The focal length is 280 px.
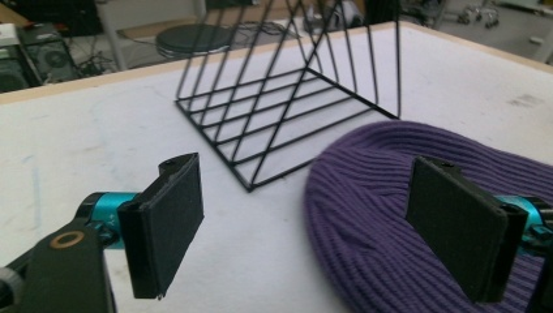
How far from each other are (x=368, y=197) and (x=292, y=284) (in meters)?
0.08

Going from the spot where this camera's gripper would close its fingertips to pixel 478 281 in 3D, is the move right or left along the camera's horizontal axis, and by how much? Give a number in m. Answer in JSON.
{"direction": "right", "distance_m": 0.041}

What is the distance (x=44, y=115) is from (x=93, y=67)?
5.843 ft

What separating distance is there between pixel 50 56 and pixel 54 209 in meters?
1.45

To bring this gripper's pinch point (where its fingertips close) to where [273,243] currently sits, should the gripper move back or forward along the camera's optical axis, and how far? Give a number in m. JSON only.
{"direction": "forward", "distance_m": 0.075}

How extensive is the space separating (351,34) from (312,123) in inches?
12.87

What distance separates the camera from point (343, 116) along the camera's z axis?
312 mm

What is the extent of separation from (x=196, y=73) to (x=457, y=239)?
1.208 ft

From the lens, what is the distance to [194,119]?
0.30 meters

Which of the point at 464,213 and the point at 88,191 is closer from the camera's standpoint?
the point at 464,213

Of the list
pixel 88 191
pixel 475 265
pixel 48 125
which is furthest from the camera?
pixel 48 125

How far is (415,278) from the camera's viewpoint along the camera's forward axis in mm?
159

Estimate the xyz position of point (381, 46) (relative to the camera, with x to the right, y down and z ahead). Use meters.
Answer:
(0.183, -0.193, 0.495)

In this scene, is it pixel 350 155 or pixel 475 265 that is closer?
pixel 475 265

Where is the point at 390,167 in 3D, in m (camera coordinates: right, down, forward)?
(0.089, 0.009, 0.221)

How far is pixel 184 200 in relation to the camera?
0.277 feet

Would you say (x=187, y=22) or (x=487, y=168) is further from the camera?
(x=187, y=22)

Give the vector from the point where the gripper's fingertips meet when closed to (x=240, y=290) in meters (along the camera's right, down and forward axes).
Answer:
(-0.031, 0.070, 0.050)

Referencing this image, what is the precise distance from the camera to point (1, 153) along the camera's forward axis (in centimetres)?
24.6

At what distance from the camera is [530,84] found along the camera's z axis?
0.41 metres

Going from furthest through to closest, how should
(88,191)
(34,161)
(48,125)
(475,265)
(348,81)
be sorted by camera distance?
(348,81) > (48,125) > (34,161) > (88,191) > (475,265)

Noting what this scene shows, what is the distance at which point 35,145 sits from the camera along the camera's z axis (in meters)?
0.26

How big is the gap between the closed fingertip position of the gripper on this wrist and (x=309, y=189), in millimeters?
90

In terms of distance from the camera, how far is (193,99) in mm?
323

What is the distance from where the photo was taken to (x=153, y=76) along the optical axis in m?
0.37

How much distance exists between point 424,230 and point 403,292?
0.08 m

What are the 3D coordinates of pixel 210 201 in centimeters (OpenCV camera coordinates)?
(-5.0, 3.4, 21.3)
